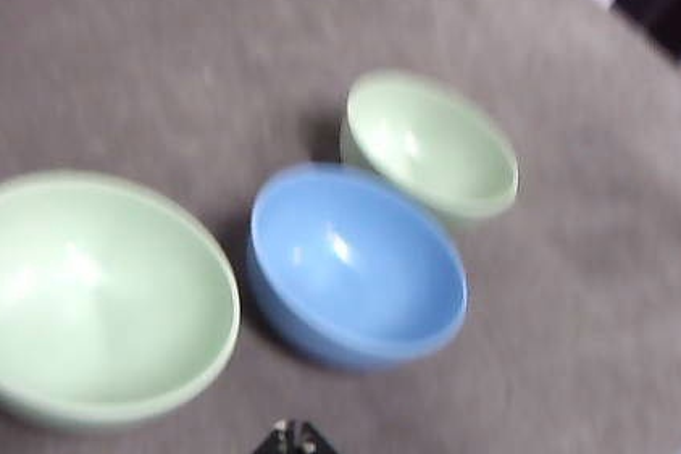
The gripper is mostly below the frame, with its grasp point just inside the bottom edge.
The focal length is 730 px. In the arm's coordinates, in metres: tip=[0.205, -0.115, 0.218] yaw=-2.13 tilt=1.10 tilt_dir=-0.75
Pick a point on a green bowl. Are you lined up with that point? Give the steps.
Green bowl: pixel (84, 294)
Spot straight below the gripper: below the image
Offset right in the image ~ -0.044 m
Offset up in the image ~ 0.187 m
Image right, in the arm's axes = (cos(yaw), sin(yaw)) = (cos(-2.13), sin(-2.13)) = (-0.531, -0.848)
Image up, in the arm's axes = (-sin(yaw), cos(yaw)) = (0.848, -0.531)
Move = offset right * image right + offset up * image up = -0.044 * (-0.531, -0.848) + 0.187 * (0.848, -0.531) = (0.182, -0.062) m
Goal = tip + move = (0.205, -0.115) + (0.182, -0.062) = (0.387, -0.177) m
Length of the move = sqrt(0.182**2 + (-0.062)**2) = 0.192 m
Lined up (within 0.02 m)? 0.192 >= 0.02, so no
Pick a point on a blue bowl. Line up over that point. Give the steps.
Blue bowl: pixel (357, 262)
Spot straight below the gripper: below the image
Offset right in the image ~ 0.116 m
Offset up in the image ~ 0.263 m
Image right, in the arm's axes = (cos(yaw), sin(yaw)) = (cos(-2.13), sin(-2.13)) = (-0.531, -0.848)
Image up, in the arm's axes = (-sin(yaw), cos(yaw)) = (0.848, -0.531)
Move = offset right * image right + offset up * image up = 0.116 * (-0.531, -0.848) + 0.263 * (0.848, -0.531) = (0.161, -0.238) m
Goal = tip + move = (0.205, -0.115) + (0.161, -0.238) = (0.366, -0.353) m
Length of the move = sqrt(0.161**2 + (-0.238)**2) = 0.287 m
Lined up already (within 0.02 m)? 0.287 >= 0.02, so no
